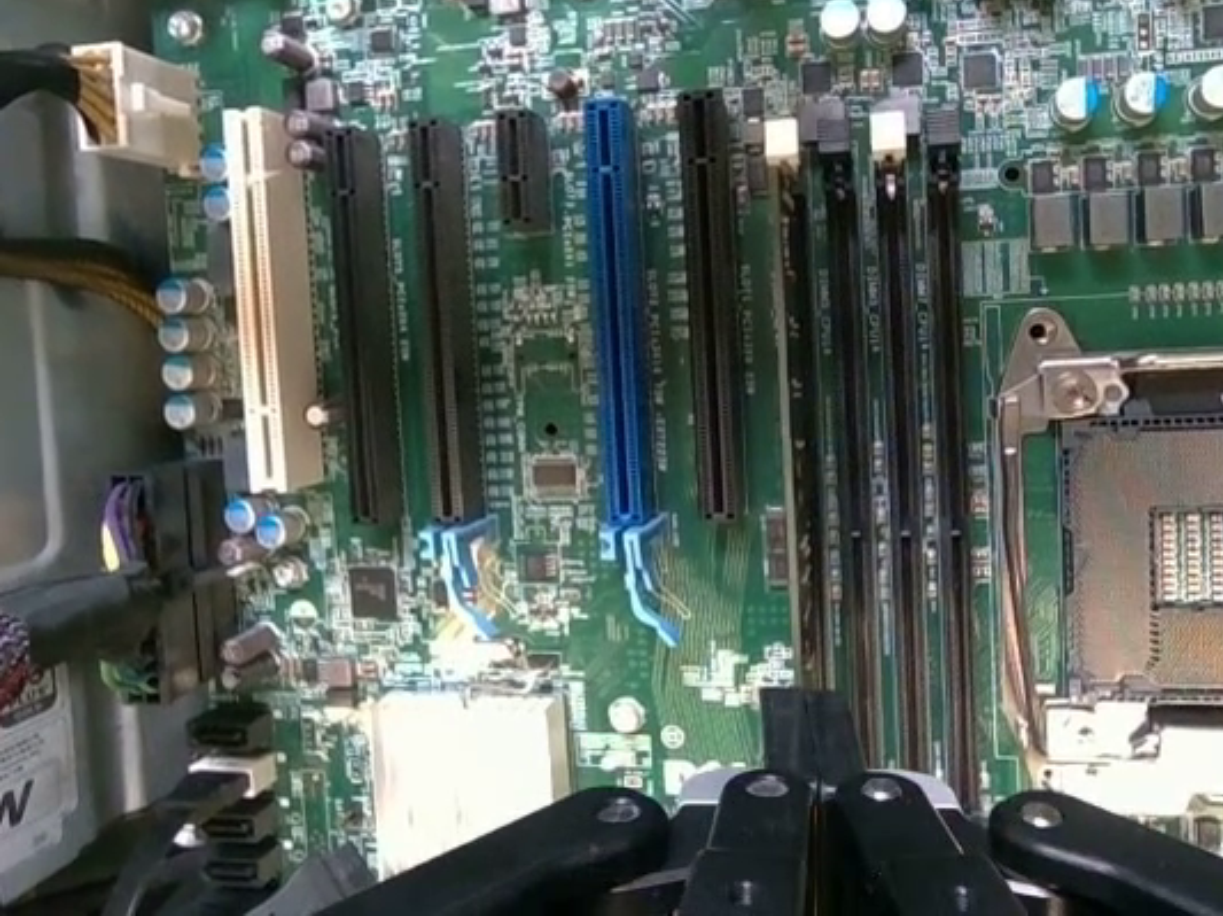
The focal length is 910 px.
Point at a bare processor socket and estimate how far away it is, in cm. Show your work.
Location: (1192, 540)
Edges: (1195, 348), (1207, 801)
Span in the image = √((1207 − 1195)² + (801 − 348)²) = 453 px
Physical span ≈ 8.9 cm
Distance from the camera = focal length × physical span / span in the image = 910 × 8.9 / 453 = 17.9 cm
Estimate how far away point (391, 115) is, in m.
0.208
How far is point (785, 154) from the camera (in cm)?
17.4
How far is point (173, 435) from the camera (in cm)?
22.2
